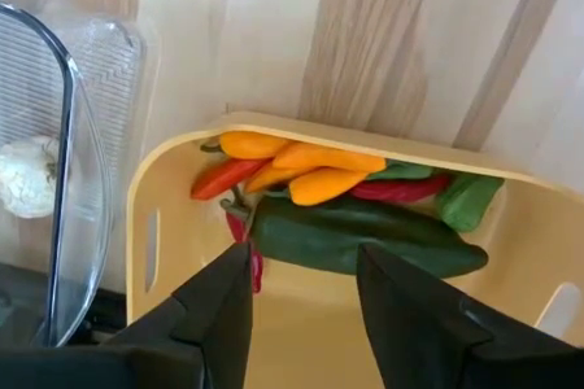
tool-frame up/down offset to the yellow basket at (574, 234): Down 0.025 metres
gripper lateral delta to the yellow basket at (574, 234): Right 0.126 metres
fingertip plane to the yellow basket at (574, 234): 0.070 metres
